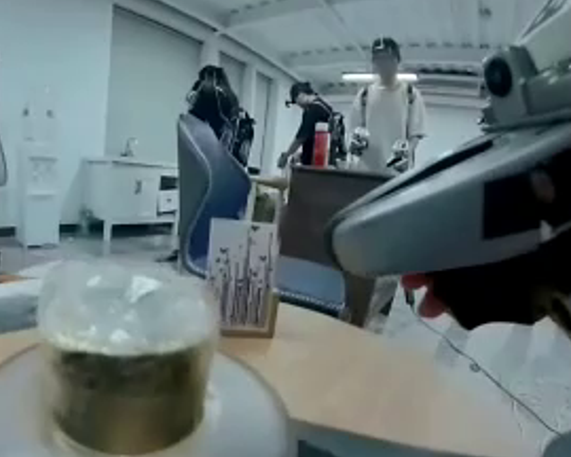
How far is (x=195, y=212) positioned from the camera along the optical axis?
0.75m

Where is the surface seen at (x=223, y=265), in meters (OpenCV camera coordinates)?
(-0.080, 0.049, 0.427)

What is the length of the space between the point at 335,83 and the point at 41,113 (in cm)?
559.8

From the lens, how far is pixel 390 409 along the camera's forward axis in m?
0.33

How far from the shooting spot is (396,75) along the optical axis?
2189 millimetres

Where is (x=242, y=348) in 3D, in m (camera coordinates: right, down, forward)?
(-0.046, 0.147, 0.388)

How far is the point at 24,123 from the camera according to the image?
6.170 ft

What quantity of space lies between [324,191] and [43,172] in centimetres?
207.8

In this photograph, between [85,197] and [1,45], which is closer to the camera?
[1,45]

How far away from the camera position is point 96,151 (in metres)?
2.95

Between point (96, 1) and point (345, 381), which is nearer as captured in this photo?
point (345, 381)

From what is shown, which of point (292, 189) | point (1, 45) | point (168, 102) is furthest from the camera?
point (168, 102)

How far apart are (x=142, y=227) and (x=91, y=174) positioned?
98.1 centimetres

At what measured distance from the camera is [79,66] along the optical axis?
2.62m

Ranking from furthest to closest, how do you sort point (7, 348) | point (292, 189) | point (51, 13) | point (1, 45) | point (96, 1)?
point (96, 1) > point (51, 13) > point (1, 45) > point (292, 189) > point (7, 348)

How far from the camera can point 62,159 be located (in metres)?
2.61

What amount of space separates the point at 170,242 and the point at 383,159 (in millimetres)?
2179

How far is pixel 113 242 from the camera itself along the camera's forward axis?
108.29 inches

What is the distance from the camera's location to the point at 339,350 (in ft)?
1.48

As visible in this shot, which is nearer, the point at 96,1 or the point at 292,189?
the point at 292,189

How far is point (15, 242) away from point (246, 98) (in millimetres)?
4152

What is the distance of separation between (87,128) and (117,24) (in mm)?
1325

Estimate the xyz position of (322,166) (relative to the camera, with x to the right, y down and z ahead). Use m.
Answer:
(0.188, -0.306, 1.706)
